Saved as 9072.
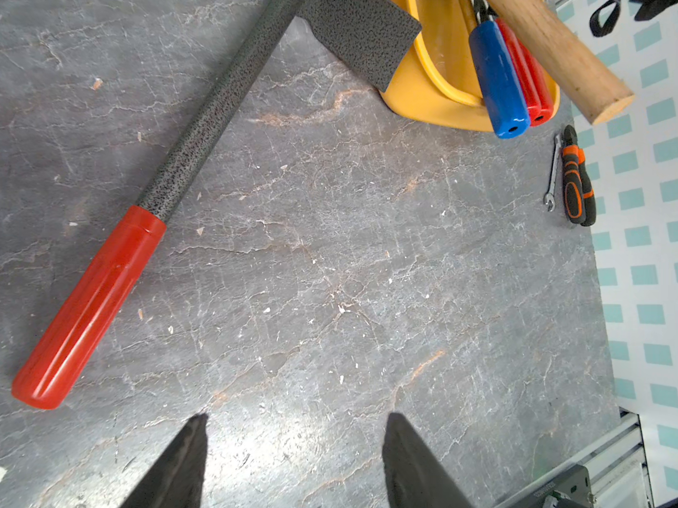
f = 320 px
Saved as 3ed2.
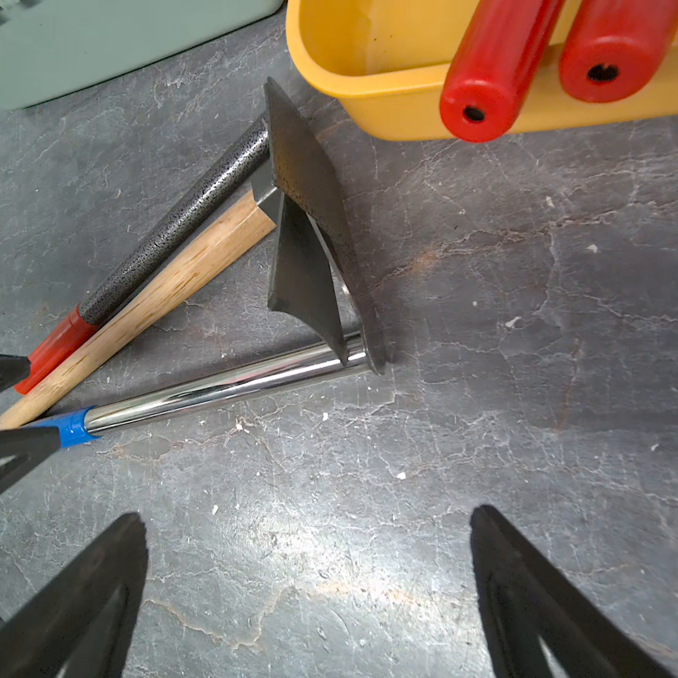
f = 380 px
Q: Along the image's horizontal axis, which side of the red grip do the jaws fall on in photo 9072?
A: right
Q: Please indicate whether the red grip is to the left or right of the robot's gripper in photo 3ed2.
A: right
